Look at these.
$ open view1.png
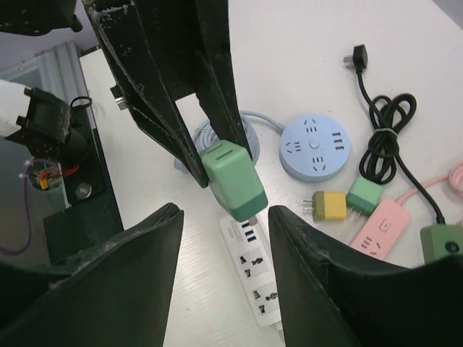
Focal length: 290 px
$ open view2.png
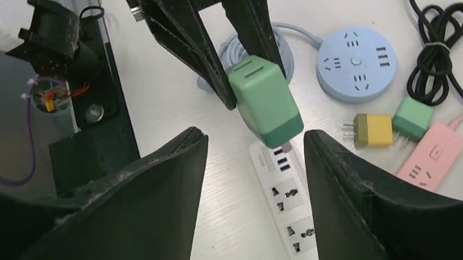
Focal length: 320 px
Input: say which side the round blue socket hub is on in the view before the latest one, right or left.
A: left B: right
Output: B
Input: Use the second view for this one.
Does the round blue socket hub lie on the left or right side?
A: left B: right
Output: B
